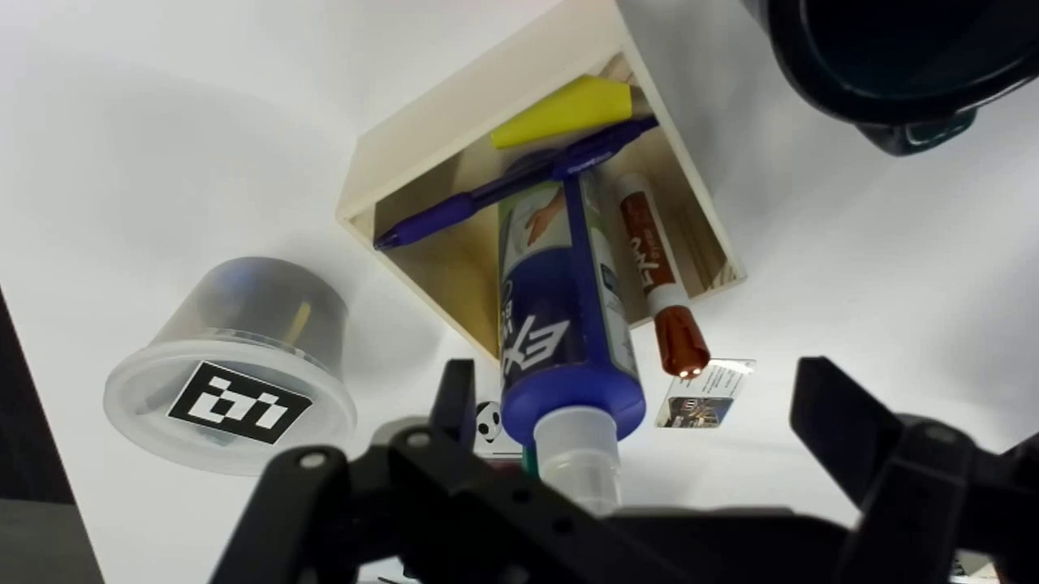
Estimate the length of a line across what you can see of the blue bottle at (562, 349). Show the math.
Physical span ≈ 4.7 cm
Opposite edges: (500, 363), (628, 335)
Span in pixels = √((628 − 500)² + (363 − 335)²) = 131 px
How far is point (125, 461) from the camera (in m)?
0.464
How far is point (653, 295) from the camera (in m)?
0.243
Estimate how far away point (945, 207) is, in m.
0.322
